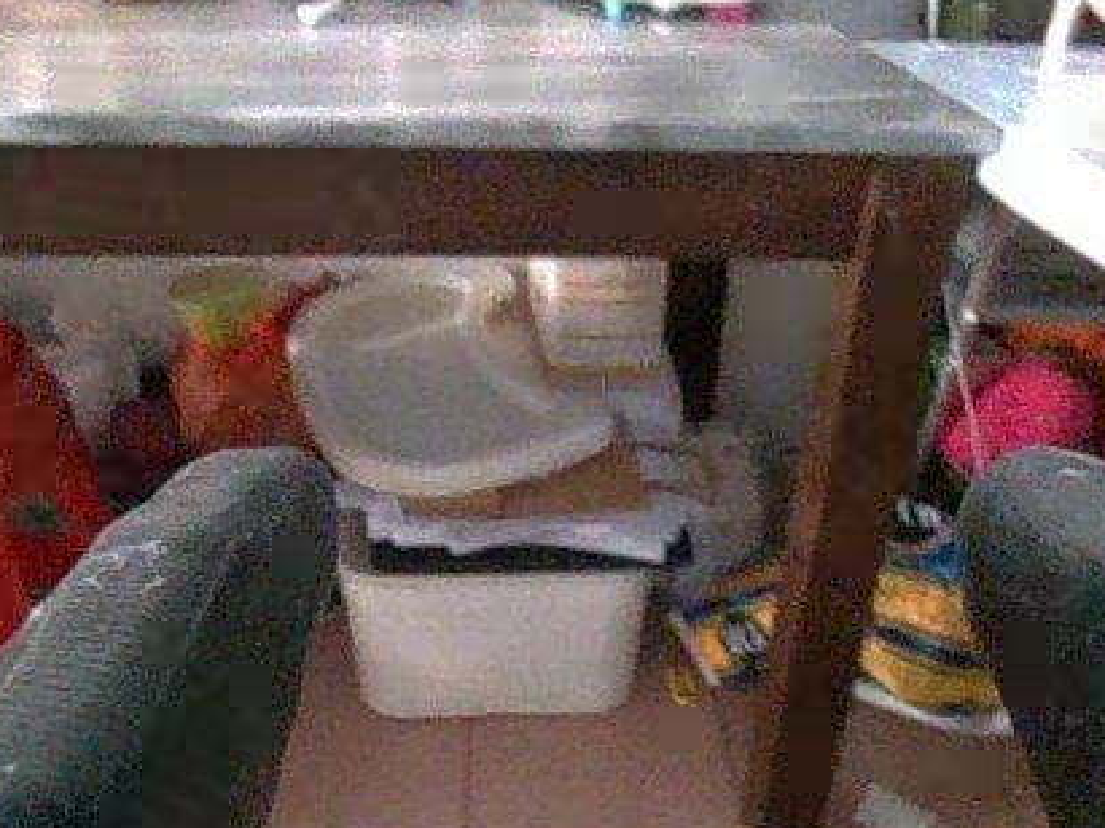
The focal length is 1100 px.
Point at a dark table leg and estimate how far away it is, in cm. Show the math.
Pixel: (856, 469)
Opposite edges: (797, 499), (892, 518)
Apparent span = sqrt((892 - 797)^2 + (518 - 499)^2) = 97 px
Physical span: about 7.1 cm
Depth = focal length * physical span / apparent span = 1100 * 7.1 / 97 = 80.5 cm
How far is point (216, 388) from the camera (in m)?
1.216
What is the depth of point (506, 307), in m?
1.350
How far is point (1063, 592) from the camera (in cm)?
8.0
